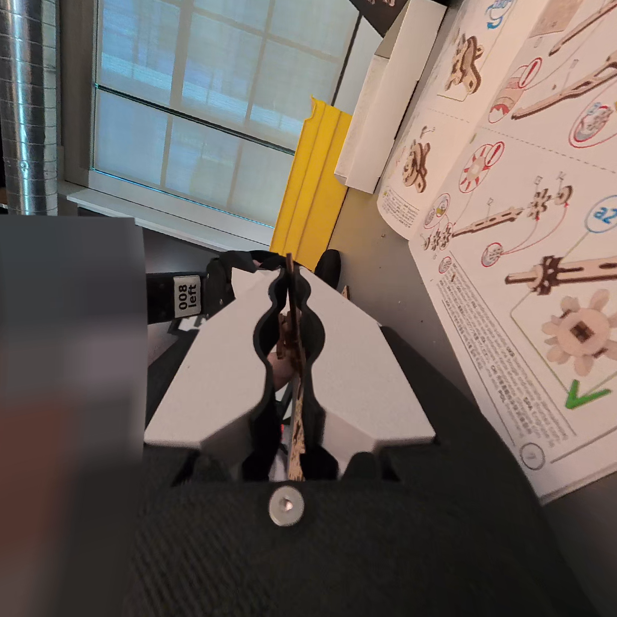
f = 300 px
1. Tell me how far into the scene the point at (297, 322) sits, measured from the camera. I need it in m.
about 0.142 meters
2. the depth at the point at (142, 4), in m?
about 2.238 meters
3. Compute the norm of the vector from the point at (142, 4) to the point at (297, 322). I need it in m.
about 3.489 meters
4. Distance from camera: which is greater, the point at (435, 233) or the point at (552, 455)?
the point at (435, 233)
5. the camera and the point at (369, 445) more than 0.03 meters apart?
yes
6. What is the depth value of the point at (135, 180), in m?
about 2.825 meters
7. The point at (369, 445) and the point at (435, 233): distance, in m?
about 0.135 meters
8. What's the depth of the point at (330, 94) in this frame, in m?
about 2.533 meters
